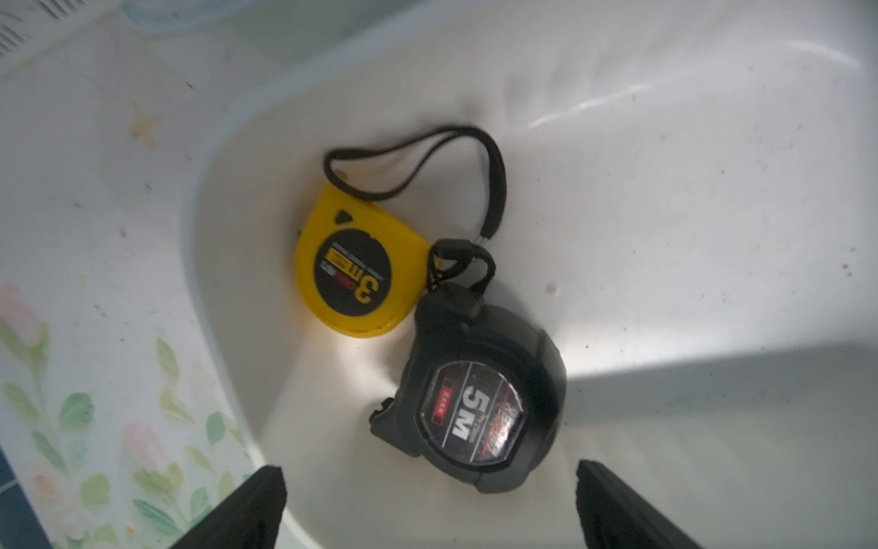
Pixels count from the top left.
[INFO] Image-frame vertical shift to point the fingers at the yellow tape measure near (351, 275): Up.
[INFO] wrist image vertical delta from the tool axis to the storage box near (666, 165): Up: 3.0 in.
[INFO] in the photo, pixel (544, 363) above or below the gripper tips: Above.
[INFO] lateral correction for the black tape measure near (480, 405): Right.
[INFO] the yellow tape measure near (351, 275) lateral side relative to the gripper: Left.
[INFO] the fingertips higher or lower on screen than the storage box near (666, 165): Lower.
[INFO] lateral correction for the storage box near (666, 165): Right: 3.6 in.
